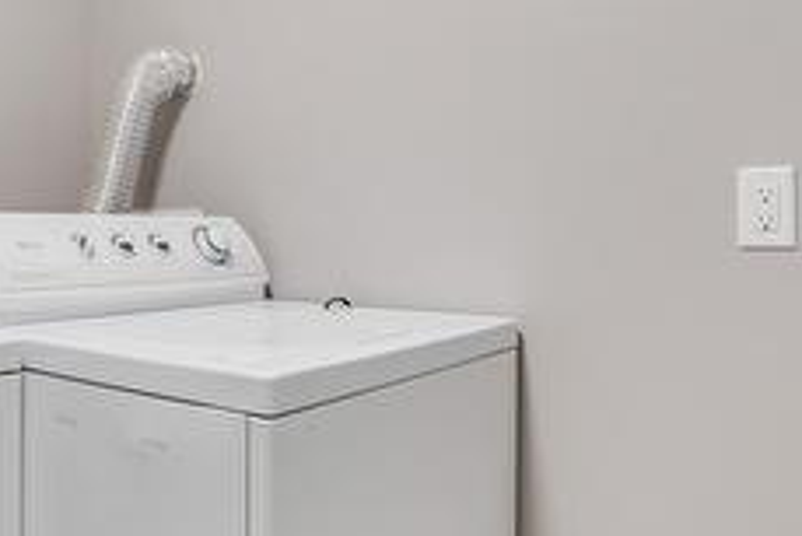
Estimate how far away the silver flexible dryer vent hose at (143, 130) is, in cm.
185.6
